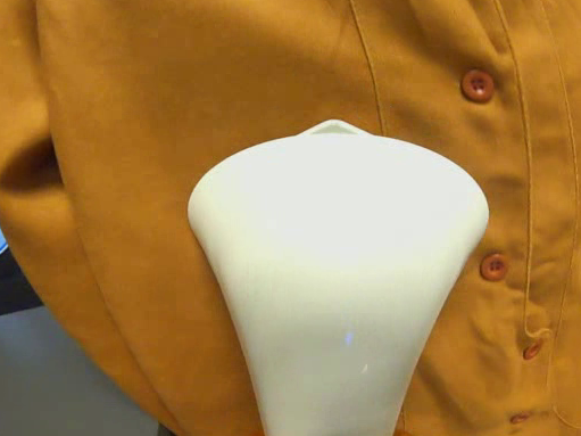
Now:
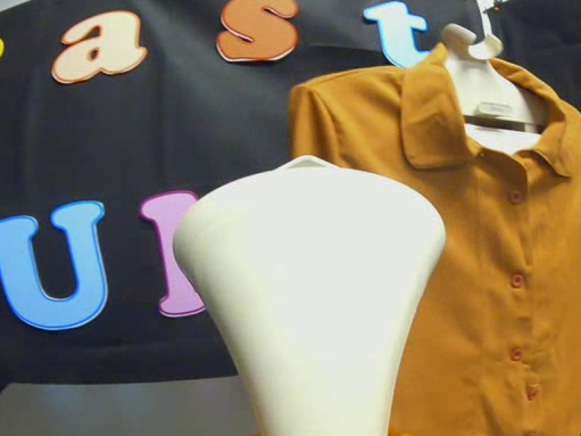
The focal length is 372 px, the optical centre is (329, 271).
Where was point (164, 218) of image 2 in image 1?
hidden
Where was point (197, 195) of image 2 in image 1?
hidden
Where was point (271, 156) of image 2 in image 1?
hidden
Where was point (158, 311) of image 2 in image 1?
hidden
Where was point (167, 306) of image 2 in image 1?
hidden
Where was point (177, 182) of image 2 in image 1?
hidden
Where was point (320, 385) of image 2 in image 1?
moved
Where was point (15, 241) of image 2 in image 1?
out of view
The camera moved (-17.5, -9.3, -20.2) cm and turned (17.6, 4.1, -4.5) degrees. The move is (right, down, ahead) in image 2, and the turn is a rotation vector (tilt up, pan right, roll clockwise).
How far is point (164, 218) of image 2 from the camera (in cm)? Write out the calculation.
In image 1: hidden, so can't triangulate
Depth: about 73.1 cm
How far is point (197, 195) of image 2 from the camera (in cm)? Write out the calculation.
In image 1: hidden, so can't triangulate
Depth: about 74.9 cm
